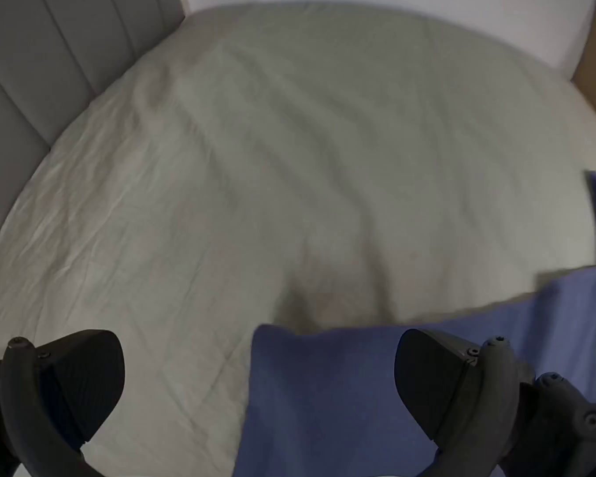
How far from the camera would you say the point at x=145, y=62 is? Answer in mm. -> ~324 mm
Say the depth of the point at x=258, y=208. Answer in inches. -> ~7.3 in
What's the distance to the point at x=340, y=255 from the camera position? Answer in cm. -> ~17.1 cm
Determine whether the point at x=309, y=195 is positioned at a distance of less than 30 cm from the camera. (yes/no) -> yes
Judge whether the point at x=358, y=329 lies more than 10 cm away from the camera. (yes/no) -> yes
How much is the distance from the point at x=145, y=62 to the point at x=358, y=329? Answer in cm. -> ~52.5 cm
